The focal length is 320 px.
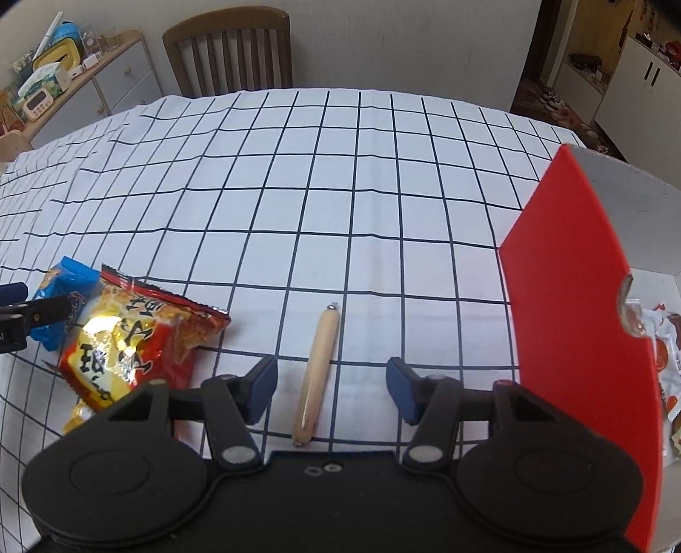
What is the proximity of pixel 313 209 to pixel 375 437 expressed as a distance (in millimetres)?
169

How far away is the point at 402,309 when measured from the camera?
200 millimetres

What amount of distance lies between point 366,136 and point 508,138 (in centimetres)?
16.9

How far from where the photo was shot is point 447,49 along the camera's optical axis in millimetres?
742

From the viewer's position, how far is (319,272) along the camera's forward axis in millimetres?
214

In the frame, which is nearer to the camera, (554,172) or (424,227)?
(554,172)

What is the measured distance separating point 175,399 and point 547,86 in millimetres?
3095

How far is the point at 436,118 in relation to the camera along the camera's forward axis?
0.999ft

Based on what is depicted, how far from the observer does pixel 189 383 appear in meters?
0.177

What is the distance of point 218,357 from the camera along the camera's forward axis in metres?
0.187

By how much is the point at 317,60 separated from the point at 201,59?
0.385m

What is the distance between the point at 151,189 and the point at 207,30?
32.18 inches

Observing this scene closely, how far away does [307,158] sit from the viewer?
271 millimetres

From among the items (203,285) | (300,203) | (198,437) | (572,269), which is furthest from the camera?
(300,203)

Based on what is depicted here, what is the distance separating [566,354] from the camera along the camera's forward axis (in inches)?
5.05

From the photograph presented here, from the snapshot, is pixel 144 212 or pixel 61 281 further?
pixel 144 212

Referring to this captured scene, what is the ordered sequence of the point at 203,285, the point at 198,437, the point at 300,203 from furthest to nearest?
the point at 300,203, the point at 203,285, the point at 198,437

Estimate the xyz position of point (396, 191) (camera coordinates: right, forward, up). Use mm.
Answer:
(51, 248, 81)

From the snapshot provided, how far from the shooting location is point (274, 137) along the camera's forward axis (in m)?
0.289

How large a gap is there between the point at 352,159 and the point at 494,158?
0.147m

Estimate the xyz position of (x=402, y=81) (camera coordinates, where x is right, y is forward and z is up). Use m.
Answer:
(0.229, 0.873, 0.693)

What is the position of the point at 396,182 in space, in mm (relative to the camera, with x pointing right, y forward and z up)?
(52, 254, 91)

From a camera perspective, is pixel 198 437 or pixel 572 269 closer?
pixel 572 269
